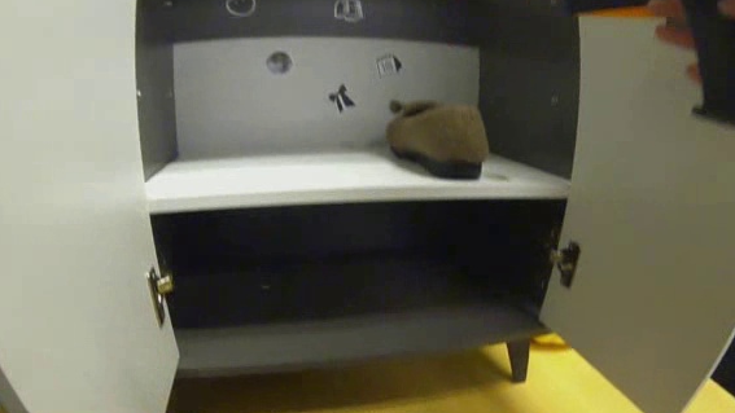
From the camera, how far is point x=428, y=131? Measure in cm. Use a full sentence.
The distance between the camera and point x=428, y=131 comes out to 43.9 cm.
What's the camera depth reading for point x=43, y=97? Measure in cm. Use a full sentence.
The distance from the camera to point x=43, y=97 is 16.3 cm.
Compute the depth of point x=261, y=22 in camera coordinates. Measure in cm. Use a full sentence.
The camera sees point x=261, y=22 at a depth of 57.3 cm.
